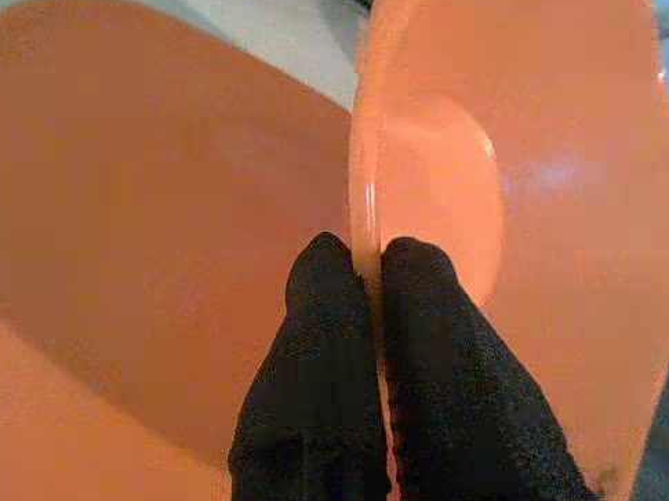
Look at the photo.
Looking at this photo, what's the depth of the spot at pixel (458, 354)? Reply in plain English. The estimated depth of the spot at pixel (458, 354) from the camera is 67 mm.
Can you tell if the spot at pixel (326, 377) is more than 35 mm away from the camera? Yep.
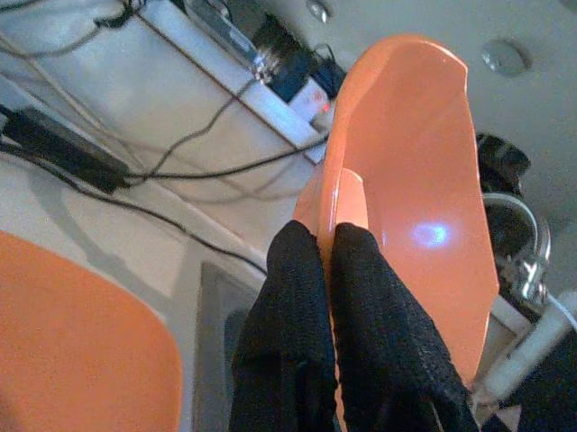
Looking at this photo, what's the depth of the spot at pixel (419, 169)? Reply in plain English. The estimated depth of the spot at pixel (419, 169) from the camera is 210 mm.
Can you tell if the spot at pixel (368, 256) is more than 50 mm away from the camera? Yep.
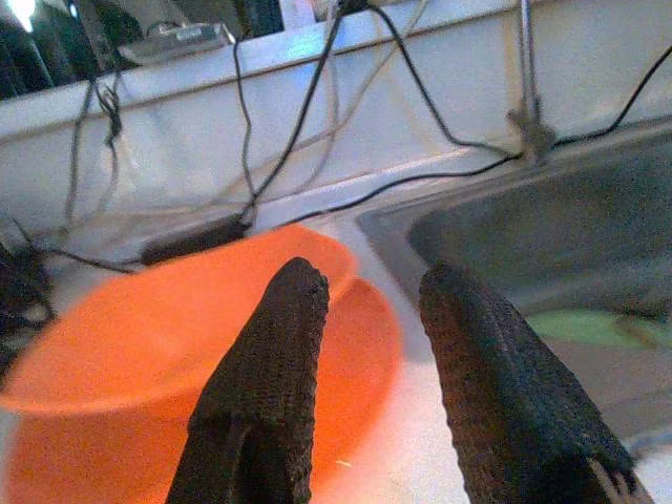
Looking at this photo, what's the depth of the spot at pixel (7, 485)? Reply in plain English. The estimated depth of the spot at pixel (7, 485) from the camera is 208 mm.
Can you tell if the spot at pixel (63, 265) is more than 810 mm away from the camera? Nope.
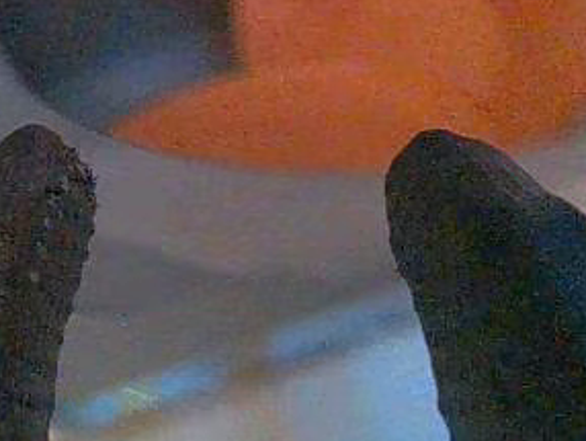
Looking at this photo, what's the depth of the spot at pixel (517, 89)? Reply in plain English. The estimated depth of the spot at pixel (517, 89) from the camera is 445 mm.
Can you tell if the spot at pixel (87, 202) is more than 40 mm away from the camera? Yep.
